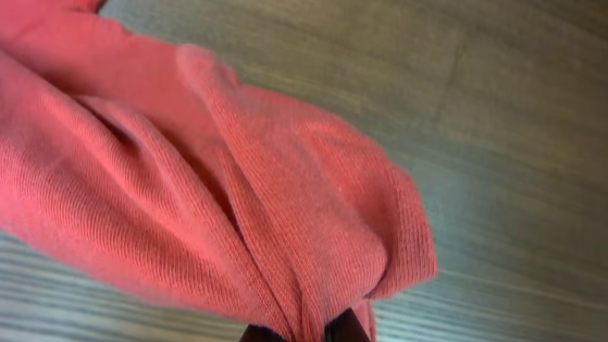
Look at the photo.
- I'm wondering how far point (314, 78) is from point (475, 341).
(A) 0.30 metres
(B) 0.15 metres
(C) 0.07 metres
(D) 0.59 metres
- A
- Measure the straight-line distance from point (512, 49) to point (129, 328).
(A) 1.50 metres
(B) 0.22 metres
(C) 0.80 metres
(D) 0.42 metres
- D
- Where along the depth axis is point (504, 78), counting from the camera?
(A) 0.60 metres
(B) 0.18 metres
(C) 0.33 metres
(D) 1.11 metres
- C
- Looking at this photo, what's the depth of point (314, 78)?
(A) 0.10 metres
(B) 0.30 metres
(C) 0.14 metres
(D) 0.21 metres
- B
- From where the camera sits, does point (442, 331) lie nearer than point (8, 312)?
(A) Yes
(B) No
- B
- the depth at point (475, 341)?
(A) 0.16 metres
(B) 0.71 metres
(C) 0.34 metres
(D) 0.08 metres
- C
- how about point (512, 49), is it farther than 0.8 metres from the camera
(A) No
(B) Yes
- A
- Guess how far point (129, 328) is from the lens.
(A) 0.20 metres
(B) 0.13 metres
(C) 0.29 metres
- C
